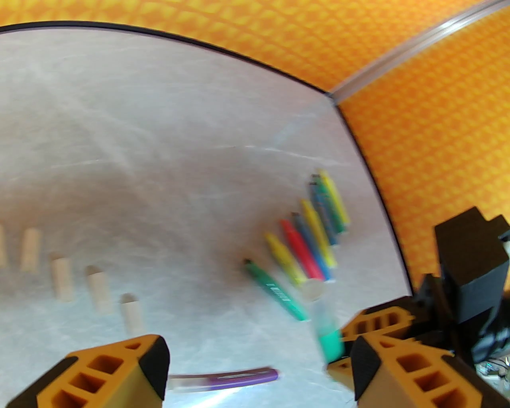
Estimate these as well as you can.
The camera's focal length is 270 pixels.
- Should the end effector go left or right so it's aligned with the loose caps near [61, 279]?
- left
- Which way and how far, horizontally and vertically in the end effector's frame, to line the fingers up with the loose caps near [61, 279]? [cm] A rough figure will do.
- 16cm to the left, then 5cm down
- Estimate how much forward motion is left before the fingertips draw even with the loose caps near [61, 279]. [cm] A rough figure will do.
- about 8cm
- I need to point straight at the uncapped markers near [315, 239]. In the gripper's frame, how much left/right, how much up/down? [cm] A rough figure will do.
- 11cm to the right, then 14cm down
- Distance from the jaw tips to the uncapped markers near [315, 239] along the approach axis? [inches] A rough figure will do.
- about 11in
